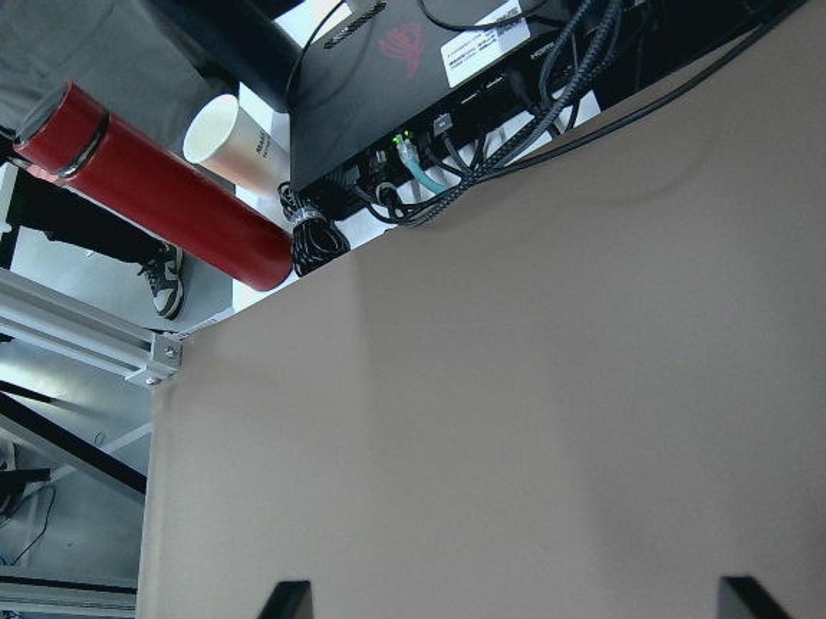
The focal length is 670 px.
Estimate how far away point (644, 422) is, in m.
0.312
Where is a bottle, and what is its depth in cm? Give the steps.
Position in the image: (160, 193)
Endpoints: (139, 223), (181, 159)
Apparent span = sqrt((181 - 139)^2 + (223 - 159)^2) = 77 px
Real span ≈ 5.9 cm
Distance = focal length * real span / apparent span = 670 * 5.9 / 77 = 51.3 cm
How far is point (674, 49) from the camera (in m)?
0.418
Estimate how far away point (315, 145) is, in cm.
56.1
